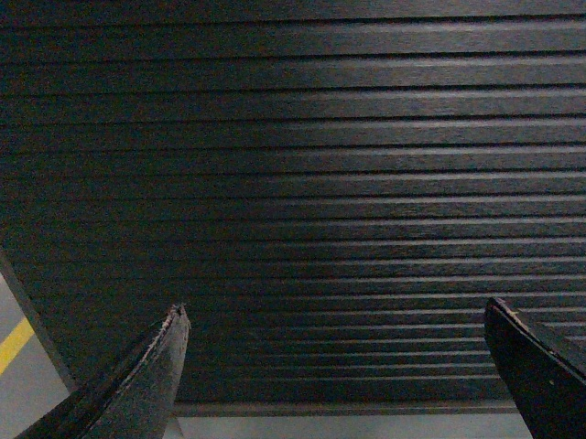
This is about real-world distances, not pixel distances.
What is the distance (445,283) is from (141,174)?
11.63 inches

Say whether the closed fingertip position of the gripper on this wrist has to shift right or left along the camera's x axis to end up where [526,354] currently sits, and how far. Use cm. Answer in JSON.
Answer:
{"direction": "right", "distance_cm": 3.8}

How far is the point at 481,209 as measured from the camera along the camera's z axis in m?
0.32

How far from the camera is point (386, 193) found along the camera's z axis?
1.015ft

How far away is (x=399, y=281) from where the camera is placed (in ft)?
1.17

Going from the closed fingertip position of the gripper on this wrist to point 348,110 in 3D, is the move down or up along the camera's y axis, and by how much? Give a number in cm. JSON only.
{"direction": "up", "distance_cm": 11.1}

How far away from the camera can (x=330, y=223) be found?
32.5 centimetres

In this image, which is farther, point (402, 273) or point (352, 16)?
point (402, 273)

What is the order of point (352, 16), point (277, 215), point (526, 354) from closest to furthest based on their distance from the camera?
point (526, 354), point (352, 16), point (277, 215)

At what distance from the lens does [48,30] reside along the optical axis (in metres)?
0.26

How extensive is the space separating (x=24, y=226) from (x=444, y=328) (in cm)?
42.5

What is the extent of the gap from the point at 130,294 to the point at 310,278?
18.2 cm

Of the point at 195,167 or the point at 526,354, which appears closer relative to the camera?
the point at 526,354

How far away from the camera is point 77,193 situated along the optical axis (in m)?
0.31

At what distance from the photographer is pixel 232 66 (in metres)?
0.26

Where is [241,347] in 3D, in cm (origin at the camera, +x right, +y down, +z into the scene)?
(-6.8, 13.5, 40.7)

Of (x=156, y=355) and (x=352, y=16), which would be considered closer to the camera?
(x=156, y=355)

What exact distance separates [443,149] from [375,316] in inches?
7.15

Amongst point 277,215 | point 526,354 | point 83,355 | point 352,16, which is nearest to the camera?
point 526,354

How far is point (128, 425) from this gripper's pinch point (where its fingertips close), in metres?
0.06

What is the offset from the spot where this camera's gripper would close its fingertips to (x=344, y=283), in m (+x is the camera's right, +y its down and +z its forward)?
(0.033, 0.033, 0.259)

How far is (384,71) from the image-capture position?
0.27 meters

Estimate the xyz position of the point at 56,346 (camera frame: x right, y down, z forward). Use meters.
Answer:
(-0.281, 0.137, 0.415)

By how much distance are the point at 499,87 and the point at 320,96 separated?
0.13 m

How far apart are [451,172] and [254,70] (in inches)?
6.98

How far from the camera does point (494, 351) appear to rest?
90 millimetres

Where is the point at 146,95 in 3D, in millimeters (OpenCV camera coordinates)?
(-115, -98, 272)
